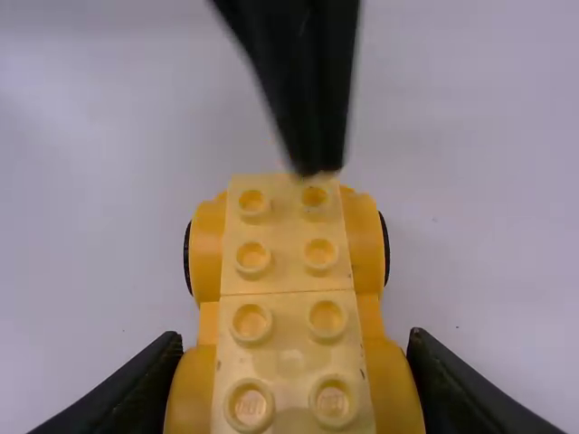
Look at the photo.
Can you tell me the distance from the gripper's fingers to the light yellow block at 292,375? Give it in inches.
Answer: The fingertips are 1 inch from the light yellow block at 292,375.
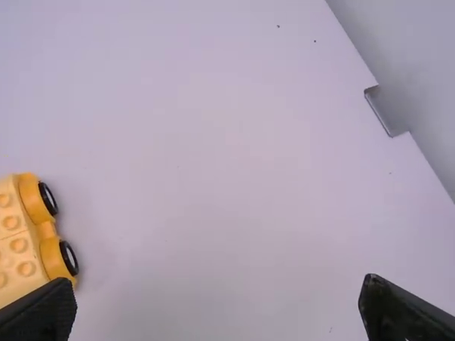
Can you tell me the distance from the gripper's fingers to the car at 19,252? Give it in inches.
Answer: The fingertips are 6 inches from the car at 19,252.
